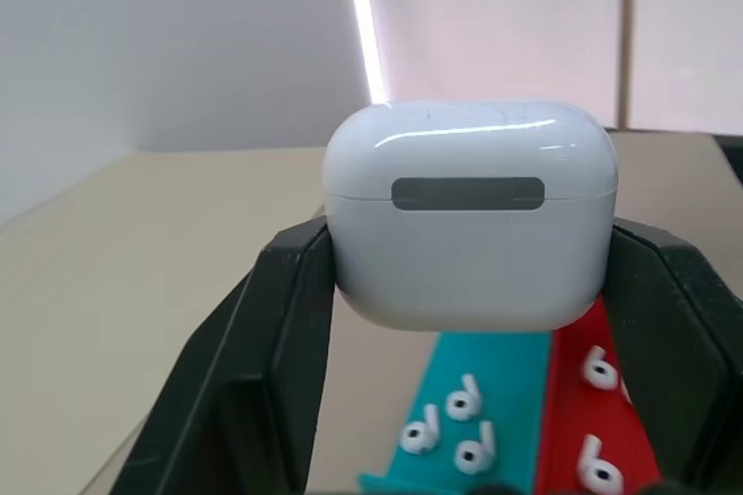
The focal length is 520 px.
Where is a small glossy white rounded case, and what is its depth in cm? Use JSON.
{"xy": [470, 210], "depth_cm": 8.6}
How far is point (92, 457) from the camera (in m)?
0.278
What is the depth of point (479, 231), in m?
0.087
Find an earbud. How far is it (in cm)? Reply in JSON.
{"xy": [420, 436], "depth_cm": 24.8}
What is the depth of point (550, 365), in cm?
24.9
